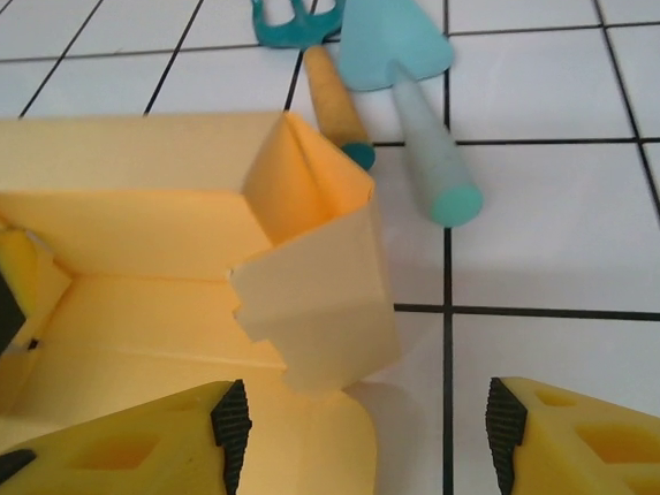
- What horizontal direction in the frame should the pale blue plastic trowel be shifted so that it lines up with the gripper?
- Left.
- which way do i move the gripper sideways to line up with the wooden handle?
- Left.
- Would moving the gripper ahead by 10 cm leave its fingertips short of the pale blue plastic trowel?
- Yes.
- If the gripper moves 50 cm straight forward, do its fingertips overshoot the position level with the wooden handle?
- Yes.
